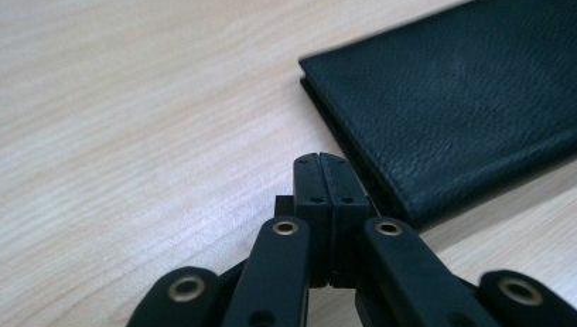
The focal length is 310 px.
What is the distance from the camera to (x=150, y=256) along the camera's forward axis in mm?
116

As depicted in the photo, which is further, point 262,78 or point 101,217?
point 262,78

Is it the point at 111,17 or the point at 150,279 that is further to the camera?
the point at 111,17

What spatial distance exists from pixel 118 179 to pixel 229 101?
0.206ft

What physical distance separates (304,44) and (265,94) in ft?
0.139

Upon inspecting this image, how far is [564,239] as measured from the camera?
10.9 cm

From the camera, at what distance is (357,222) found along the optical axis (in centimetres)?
7.7

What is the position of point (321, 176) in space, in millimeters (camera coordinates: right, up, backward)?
(10, -4, -90)

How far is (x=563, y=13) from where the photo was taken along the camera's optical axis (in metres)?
0.149

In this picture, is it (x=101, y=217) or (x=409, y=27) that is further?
(x=409, y=27)

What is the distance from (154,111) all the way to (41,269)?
82mm

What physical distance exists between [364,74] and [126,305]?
13.3 cm

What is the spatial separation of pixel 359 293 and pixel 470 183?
64 millimetres

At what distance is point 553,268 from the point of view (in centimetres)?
10.4

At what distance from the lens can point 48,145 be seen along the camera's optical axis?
0.148 metres

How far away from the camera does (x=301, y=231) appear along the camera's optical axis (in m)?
0.070

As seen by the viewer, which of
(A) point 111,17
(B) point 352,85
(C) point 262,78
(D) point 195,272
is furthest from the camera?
(A) point 111,17

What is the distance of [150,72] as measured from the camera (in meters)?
0.170

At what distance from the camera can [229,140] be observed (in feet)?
0.465

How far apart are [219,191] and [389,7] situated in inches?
5.94

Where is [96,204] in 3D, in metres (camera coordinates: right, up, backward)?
(-0.081, -0.017, -0.129)

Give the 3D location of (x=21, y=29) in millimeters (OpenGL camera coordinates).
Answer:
(-175, 88, -200)

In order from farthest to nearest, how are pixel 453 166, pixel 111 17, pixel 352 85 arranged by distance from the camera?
pixel 111 17
pixel 352 85
pixel 453 166
